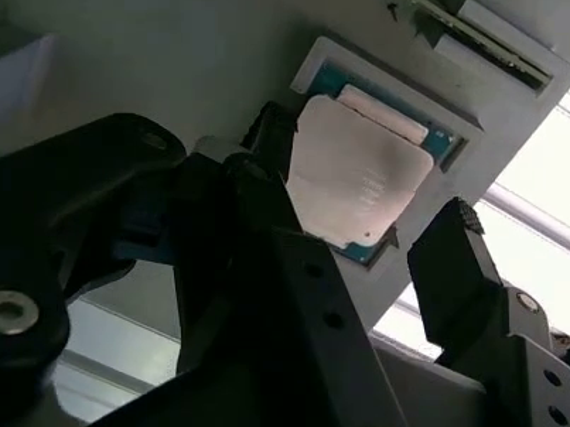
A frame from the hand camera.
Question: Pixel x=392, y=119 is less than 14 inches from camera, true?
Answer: Yes

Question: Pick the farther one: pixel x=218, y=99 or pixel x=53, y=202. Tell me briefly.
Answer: Between pixel x=218, y=99 and pixel x=53, y=202, the more distant from the lens is pixel x=218, y=99.

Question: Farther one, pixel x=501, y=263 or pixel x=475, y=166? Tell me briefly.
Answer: For pixel x=501, y=263 versus pixel x=475, y=166, the deeper object is pixel x=501, y=263.

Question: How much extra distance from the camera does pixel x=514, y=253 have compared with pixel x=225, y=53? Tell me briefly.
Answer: The additional distance from the camera to pixel x=514, y=253, beyond pixel x=225, y=53, is 1.3 inches.

